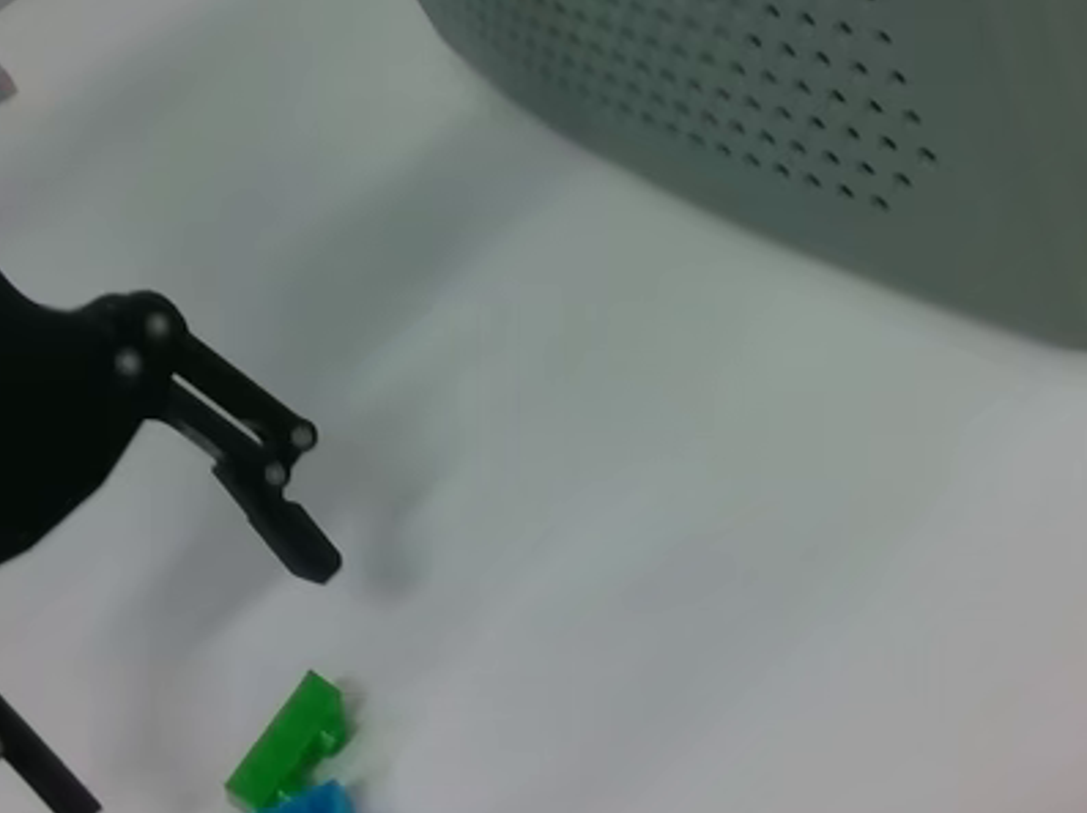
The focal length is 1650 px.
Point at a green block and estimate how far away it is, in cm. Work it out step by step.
Position in the image: (288, 737)
Edge pixels: (248, 812), (340, 690)
Span in pixels = sqrt((340 - 248)**2 + (812 - 690)**2) = 153 px
Actual span ~ 3.3 cm
Depth = focal length * actual span / span in pixels = 1650 * 3.3 / 153 = 35.6 cm
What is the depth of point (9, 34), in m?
0.810
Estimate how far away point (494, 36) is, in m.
0.511
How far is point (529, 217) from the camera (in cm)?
49.8
